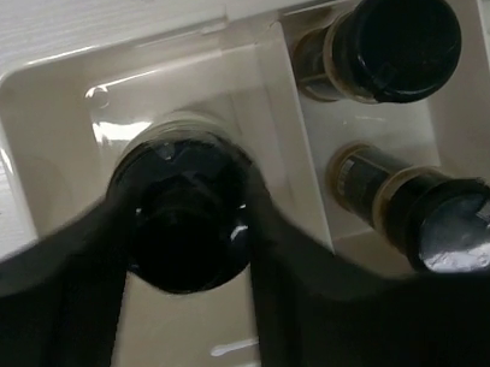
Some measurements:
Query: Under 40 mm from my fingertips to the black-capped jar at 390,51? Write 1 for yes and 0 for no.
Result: 0
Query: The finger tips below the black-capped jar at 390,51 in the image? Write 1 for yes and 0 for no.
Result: 1
